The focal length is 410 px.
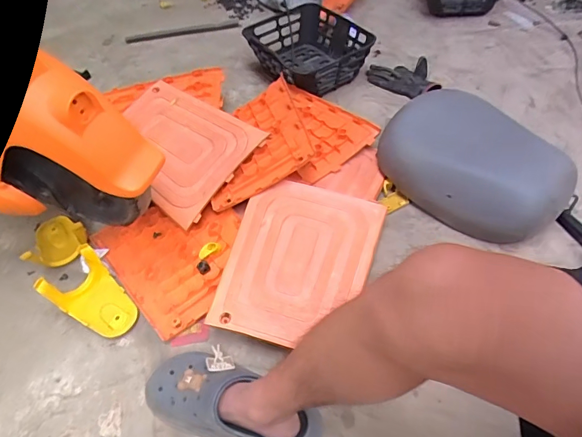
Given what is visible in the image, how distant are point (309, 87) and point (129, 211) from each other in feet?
1.809

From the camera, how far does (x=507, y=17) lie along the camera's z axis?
1.379 m

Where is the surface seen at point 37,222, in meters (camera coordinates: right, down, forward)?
(-0.564, 0.009, 0.918)

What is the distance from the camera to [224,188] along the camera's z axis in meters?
0.855

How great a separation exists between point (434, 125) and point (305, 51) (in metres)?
0.575

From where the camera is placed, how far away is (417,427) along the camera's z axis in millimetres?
602

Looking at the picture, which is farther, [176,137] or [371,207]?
[176,137]

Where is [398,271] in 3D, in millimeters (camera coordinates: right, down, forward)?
(84, 42, 323)

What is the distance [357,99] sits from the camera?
113.3 cm

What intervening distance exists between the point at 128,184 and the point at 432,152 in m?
0.568

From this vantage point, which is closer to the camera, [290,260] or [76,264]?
[290,260]

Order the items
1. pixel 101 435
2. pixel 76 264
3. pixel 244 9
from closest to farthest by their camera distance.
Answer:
1. pixel 101 435
2. pixel 76 264
3. pixel 244 9

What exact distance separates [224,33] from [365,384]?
3.829 ft

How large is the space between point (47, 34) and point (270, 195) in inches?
47.39

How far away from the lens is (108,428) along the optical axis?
645mm

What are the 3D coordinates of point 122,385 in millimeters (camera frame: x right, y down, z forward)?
(-279, 276, 685)

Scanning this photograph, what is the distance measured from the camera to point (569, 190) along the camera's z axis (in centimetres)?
76.1

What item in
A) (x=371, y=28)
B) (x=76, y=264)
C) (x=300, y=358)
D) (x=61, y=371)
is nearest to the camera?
(x=300, y=358)

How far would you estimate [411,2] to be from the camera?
1456mm

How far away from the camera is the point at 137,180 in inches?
26.56

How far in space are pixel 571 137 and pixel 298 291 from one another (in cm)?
76.2

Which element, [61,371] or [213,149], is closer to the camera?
[61,371]

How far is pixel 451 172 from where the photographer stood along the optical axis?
2.634 feet
